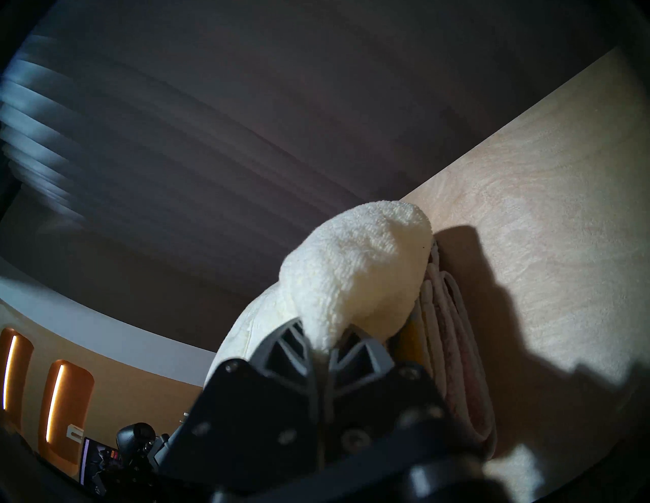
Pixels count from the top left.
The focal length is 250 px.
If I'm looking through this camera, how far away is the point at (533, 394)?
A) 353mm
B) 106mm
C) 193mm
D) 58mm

B) 106mm

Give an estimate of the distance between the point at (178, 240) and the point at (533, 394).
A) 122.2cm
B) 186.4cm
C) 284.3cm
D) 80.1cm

B) 186.4cm

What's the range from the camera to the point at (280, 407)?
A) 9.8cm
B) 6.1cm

B) 6.1cm

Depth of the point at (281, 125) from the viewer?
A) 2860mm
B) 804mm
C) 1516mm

B) 804mm

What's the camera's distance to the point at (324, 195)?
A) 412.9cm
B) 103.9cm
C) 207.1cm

B) 103.9cm

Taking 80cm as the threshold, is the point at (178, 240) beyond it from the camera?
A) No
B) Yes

B) Yes

